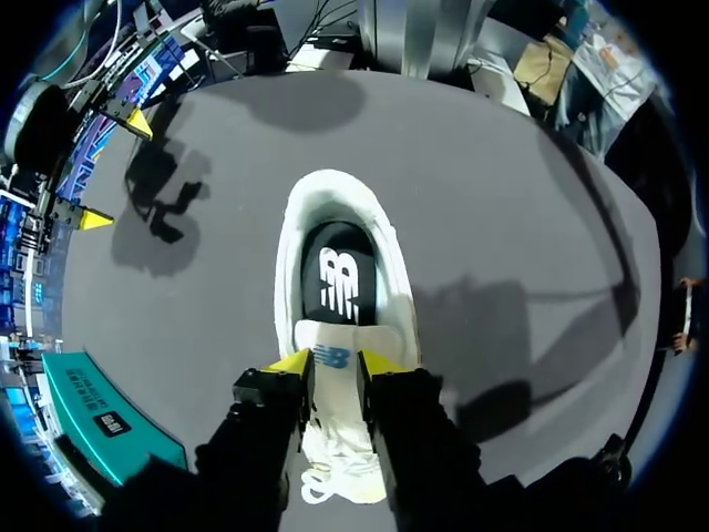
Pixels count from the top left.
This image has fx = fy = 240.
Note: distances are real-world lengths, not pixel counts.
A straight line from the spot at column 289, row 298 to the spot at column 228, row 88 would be 409 millimeters long.
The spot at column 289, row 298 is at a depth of 146 millimeters.
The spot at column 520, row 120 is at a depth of 237 millimeters.
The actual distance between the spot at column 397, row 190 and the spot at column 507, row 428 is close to 313 millimeters.
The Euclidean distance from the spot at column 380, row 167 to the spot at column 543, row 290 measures 239 millimeters.
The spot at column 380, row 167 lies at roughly 239 millimeters from the camera.
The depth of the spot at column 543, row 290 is 201 millimeters.
